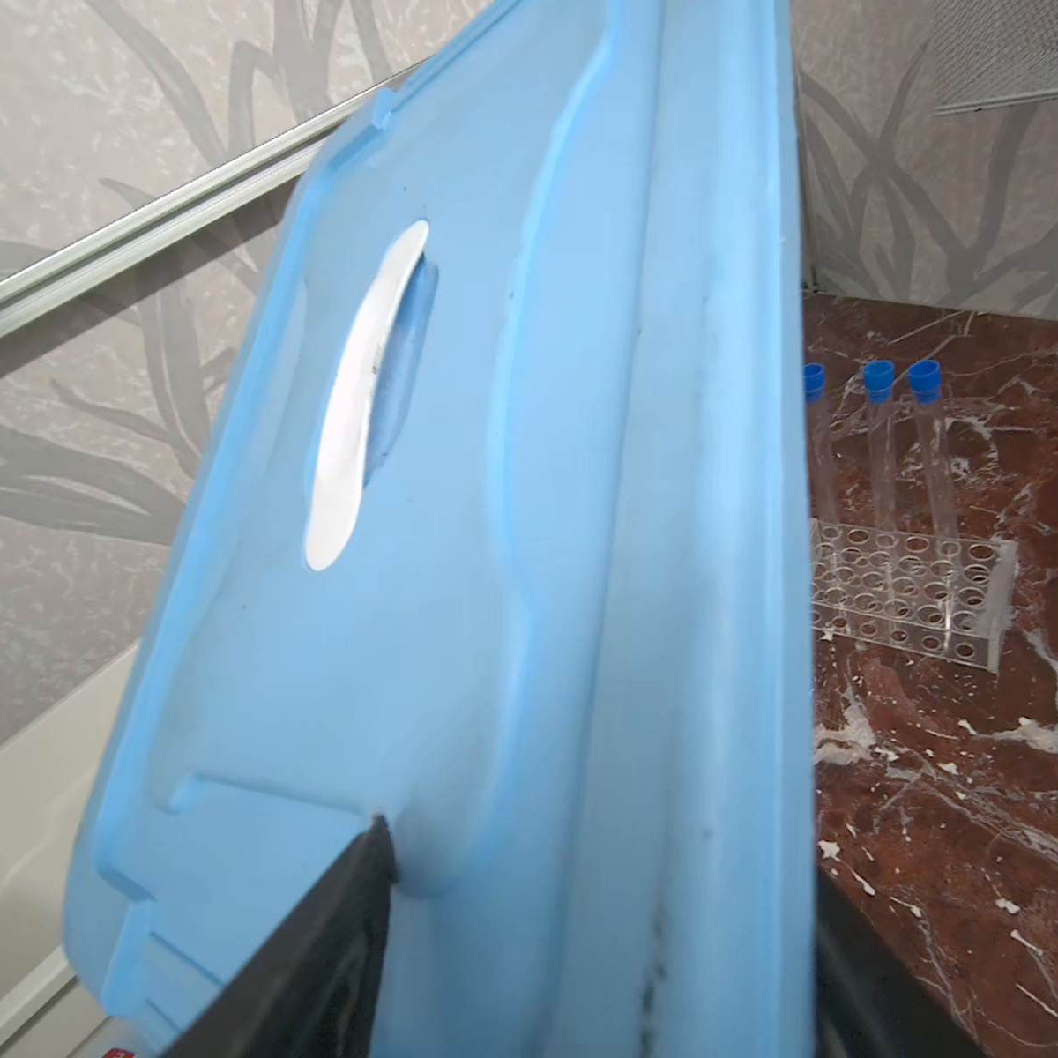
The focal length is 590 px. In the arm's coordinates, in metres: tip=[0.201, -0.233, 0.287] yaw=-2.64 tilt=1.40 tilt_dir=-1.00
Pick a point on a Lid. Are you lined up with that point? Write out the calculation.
Lid: pixel (479, 629)
Going straight down, the gripper lands at: (568, 870)
Offset right in the image ≈ -0.009 m
Offset up in the image ≈ 0.031 m
Image right, in the arm's axes = (cos(yaw), sin(yaw)) = (cos(-2.64), sin(-2.64)) = (-0.877, -0.481)
Image up, in the arm's axes = (-sin(yaw), cos(yaw)) = (0.481, -0.877)
Move = offset right × image right + offset up × image up = -0.009 × (-0.877, -0.481) + 0.031 × (0.481, -0.877) = (0.023, -0.023) m
Goal = tip + move = (0.201, -0.233) + (0.023, -0.023) = (0.224, -0.256) m
Length of the move = √(0.023² + (-0.023)²) = 0.033 m
Lined up (within 0.02 m)? 0.033 ≥ 0.02, so no
